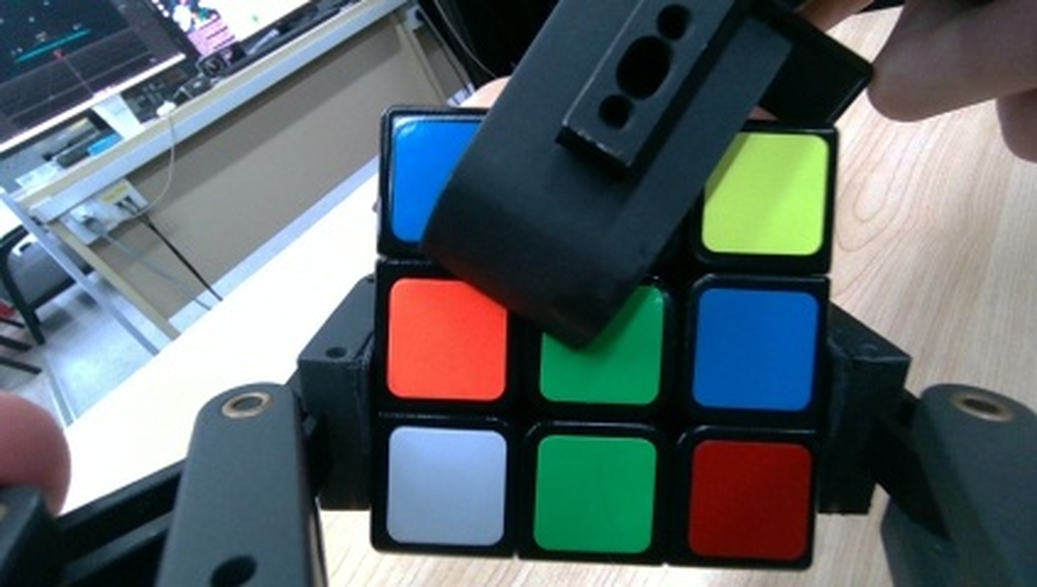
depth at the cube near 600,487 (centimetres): 7
